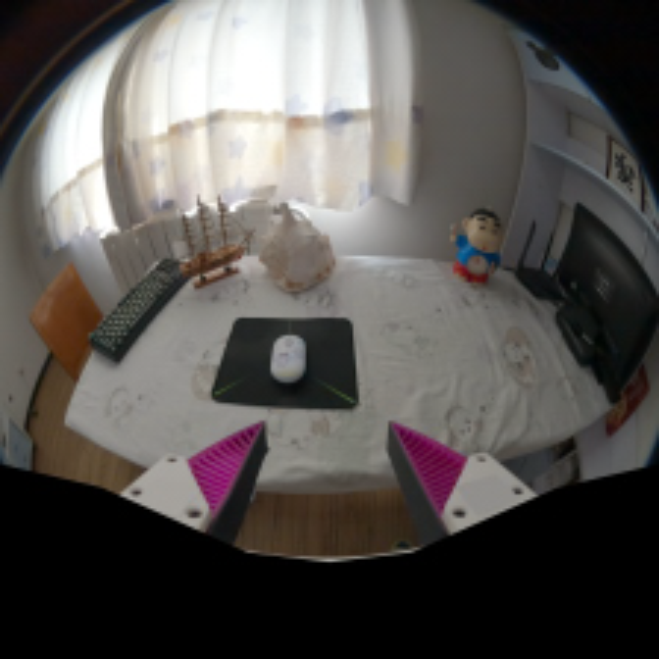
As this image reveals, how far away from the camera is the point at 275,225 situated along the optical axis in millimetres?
594

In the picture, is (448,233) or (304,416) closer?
(304,416)

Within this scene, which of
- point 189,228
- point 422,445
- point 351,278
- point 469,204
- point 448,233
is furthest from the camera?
point 448,233

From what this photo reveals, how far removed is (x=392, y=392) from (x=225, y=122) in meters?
0.870

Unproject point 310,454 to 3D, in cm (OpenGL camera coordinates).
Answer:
(-2.8, -18.4, -34.3)

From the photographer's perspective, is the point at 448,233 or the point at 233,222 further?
the point at 448,233

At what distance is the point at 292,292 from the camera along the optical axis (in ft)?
1.990

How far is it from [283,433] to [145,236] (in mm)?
954

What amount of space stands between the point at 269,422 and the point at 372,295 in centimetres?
38.0

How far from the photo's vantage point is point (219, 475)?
89mm

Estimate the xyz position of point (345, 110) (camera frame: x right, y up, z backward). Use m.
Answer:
(0.045, 0.615, -0.523)

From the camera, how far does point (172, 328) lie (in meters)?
0.502

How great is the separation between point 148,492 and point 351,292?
23.04 inches

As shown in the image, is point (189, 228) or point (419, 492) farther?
point (189, 228)

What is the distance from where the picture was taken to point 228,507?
0.073 meters

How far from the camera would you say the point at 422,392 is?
0.424 metres

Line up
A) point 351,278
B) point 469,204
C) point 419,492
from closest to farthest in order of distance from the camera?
point 419,492 < point 351,278 < point 469,204

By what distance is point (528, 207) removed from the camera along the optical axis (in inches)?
28.04

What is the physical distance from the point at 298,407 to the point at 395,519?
923 mm

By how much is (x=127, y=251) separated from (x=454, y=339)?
1246 millimetres

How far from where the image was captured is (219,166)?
640 millimetres

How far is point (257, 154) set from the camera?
2.269 ft

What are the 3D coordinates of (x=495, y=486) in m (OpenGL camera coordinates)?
(0.064, -0.062, -0.069)
